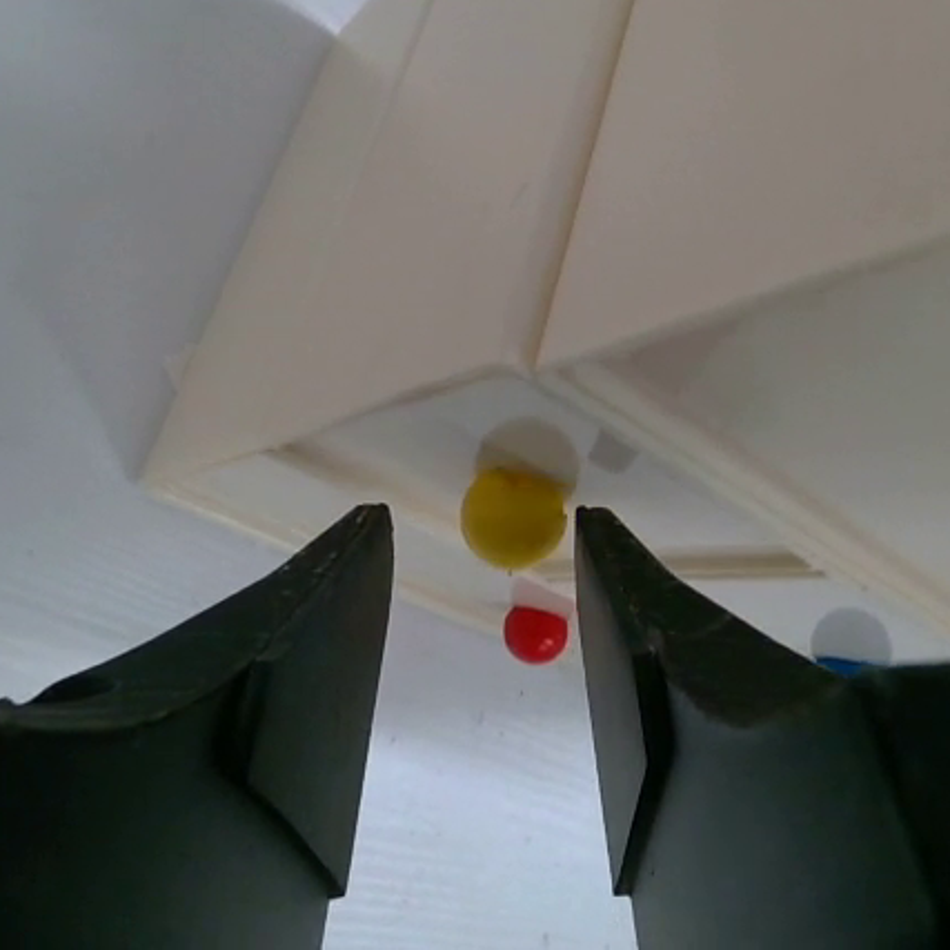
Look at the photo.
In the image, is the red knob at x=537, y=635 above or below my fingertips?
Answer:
Below
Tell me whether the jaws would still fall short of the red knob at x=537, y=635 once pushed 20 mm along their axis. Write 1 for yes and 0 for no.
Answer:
1
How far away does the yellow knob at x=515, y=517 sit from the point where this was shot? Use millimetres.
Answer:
Roughly 150 mm
